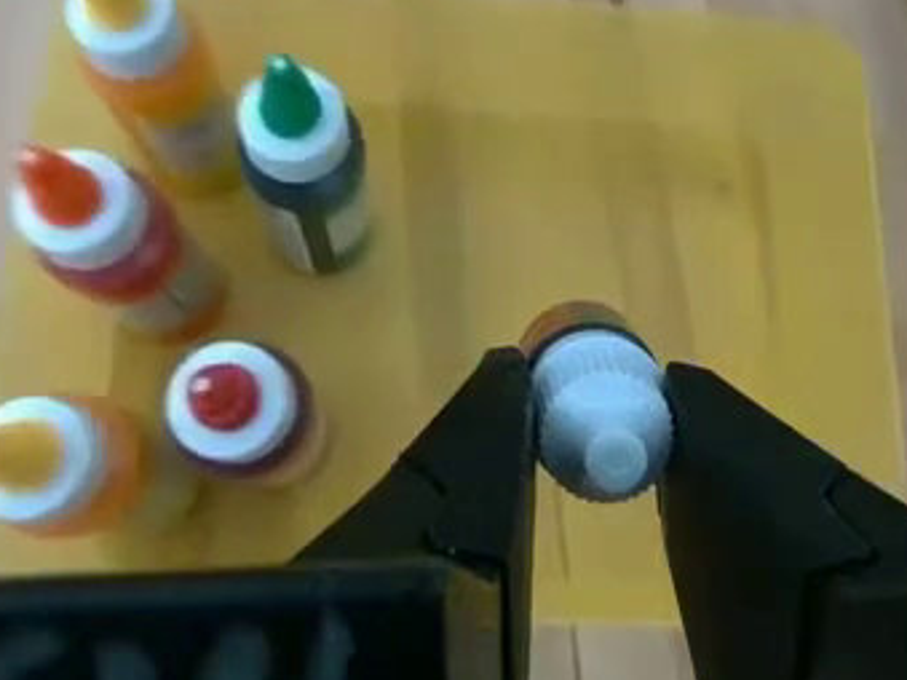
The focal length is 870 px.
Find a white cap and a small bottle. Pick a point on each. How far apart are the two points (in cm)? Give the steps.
White cap: pixel (231, 445), depth ≈ 19.5 cm
Small bottle: pixel (300, 137), depth ≈ 21.9 cm
Gap across the image ≈ 7.3 cm
Depth gap = 21.9 - 19.5 = 2.4 cm
Total distance = √(gap across the image² + depth gap²) = √(7.3² + 2.4²) = 7.7 cm
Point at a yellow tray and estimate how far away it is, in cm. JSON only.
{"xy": [622, 151], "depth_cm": 33.8}
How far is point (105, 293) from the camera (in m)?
0.23
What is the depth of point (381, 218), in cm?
31.8
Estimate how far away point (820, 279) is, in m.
0.33
